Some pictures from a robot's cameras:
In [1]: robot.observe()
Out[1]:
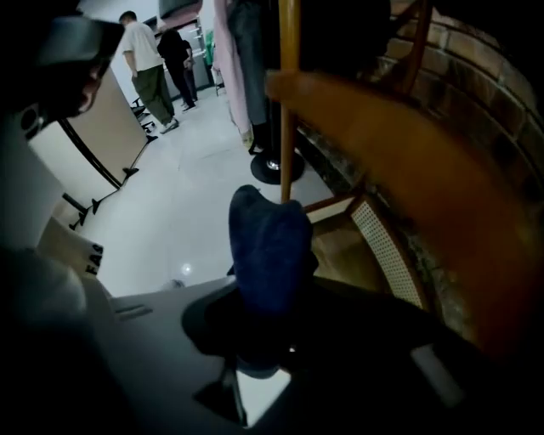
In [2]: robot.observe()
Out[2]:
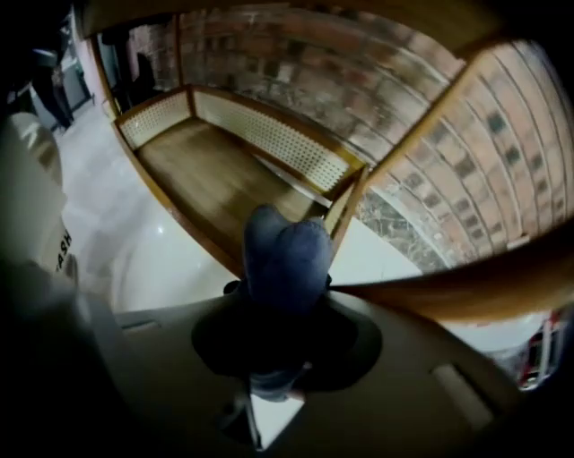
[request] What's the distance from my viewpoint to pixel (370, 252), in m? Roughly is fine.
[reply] 0.43 m
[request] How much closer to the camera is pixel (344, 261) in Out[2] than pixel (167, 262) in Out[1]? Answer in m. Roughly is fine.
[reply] 0.06 m
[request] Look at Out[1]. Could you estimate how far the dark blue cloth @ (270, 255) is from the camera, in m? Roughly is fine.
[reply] 0.08 m
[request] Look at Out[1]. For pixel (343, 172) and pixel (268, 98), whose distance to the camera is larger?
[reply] pixel (343, 172)
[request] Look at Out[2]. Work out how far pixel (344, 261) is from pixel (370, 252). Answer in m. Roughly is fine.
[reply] 0.11 m
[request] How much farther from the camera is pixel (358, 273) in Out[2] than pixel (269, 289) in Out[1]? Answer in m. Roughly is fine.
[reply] 0.34 m
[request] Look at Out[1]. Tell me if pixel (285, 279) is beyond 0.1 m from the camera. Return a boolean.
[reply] false
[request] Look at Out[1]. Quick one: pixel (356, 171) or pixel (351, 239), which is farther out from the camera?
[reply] pixel (351, 239)
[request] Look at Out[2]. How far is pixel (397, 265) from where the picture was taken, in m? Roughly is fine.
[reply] 0.42 m
